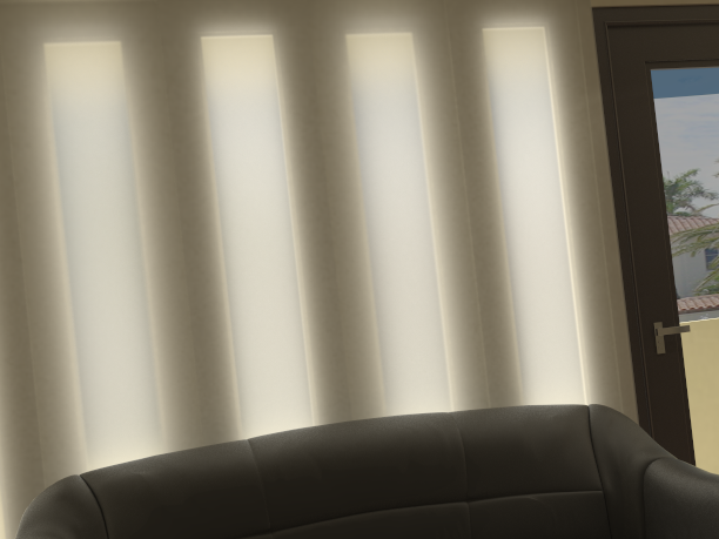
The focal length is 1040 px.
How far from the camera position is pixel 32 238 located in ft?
12.3

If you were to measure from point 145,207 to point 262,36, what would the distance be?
778mm

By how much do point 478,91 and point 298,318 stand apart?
3.78ft

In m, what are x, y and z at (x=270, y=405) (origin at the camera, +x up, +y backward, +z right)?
(-0.50, -3.86, -0.33)

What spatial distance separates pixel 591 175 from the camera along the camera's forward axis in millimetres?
4190

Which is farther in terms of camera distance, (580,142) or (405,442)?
(580,142)

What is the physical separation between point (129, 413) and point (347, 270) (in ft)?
3.10

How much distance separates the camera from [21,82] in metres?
3.79

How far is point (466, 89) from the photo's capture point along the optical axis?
412 cm

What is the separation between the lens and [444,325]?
13.2ft

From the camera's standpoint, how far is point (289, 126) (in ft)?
13.0

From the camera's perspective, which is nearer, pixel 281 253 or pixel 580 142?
pixel 281 253

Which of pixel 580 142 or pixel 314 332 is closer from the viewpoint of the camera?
pixel 314 332

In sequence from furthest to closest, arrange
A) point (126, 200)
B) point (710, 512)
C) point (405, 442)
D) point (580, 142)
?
point (580, 142)
point (126, 200)
point (405, 442)
point (710, 512)

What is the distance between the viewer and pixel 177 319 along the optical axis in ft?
12.5

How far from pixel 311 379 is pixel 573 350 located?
3.48 feet

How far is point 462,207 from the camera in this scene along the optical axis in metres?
4.07

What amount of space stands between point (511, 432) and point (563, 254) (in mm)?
856

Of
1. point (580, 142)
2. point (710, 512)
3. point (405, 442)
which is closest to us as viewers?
point (710, 512)

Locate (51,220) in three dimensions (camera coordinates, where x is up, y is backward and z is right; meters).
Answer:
(0.17, -3.77, -1.08)

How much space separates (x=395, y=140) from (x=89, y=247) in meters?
1.20

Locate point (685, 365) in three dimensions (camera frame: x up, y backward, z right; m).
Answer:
(-0.40, -4.29, 1.37)

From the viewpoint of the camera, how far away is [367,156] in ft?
13.2
